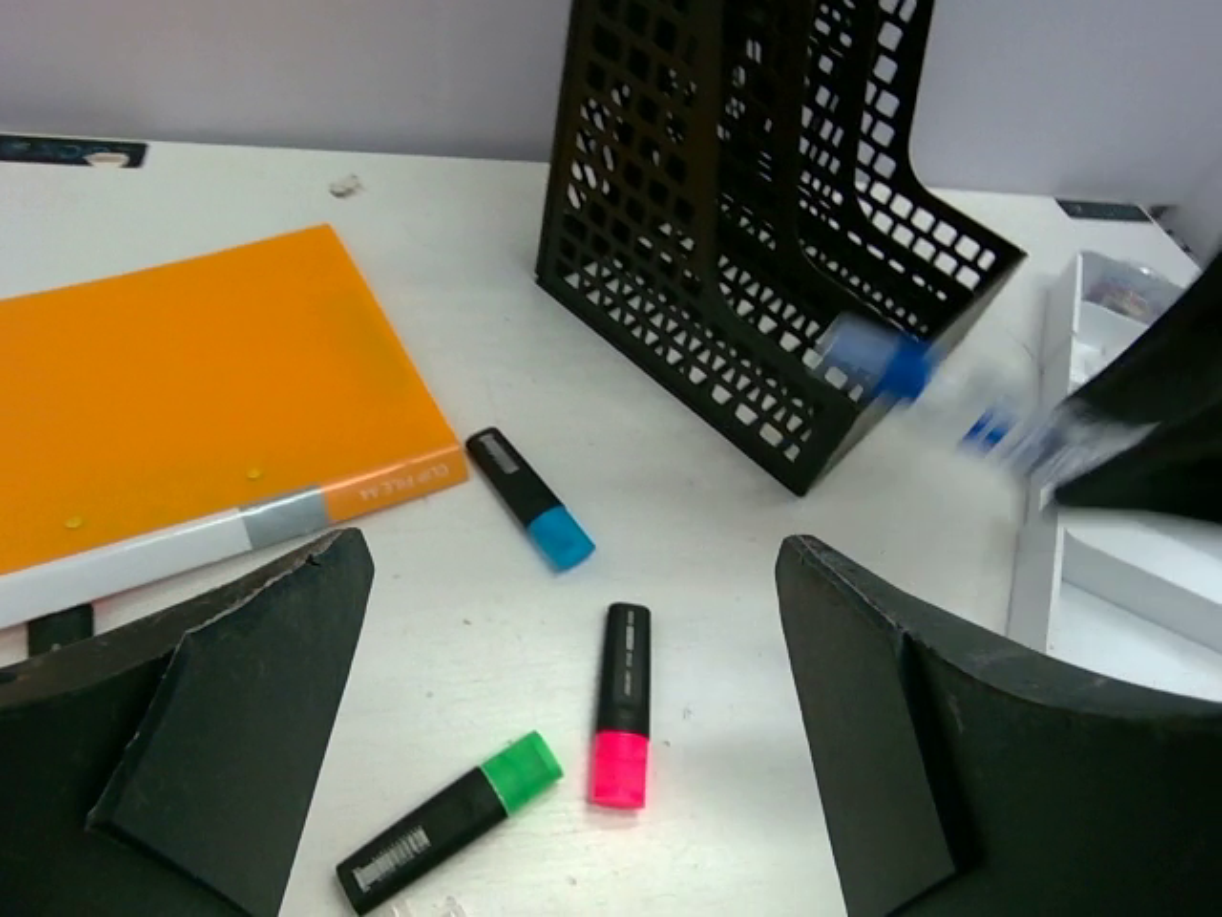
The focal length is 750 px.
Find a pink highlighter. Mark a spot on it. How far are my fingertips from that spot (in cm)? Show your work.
Where the fingertips would meet: at (569, 550), depth ≈ 14.9 cm
Pink highlighter: at (619, 703), depth ≈ 37.5 cm
Ahead = object depth − fingertip depth = 37.5 − 14.9 = 22.6 cm
Right of the fingertips ≈ 1.7 cm
Down from the fingertips ≈ 10.2 cm
Total distance = √(ahead² + right² + down²) = √(22.6² + 1.7² + 10.2²) = 24.9 cm
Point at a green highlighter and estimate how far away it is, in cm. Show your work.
Location: (451, 822)
Opposite edges: (431, 798), (465, 847)
Apparent size = √((465 − 431)² + (847 − 798)²) = 60 px
True size ≈ 2.6 cm
Distance from the camera = focal length × true size / apparent size = 750 × 2.6 / 60 = 32.5 cm
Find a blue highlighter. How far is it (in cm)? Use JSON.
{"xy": [531, 499], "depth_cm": 43.8}
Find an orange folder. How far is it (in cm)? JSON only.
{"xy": [191, 402], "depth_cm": 43.7}
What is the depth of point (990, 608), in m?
0.464
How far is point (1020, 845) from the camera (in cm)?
6.6
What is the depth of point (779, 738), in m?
0.393
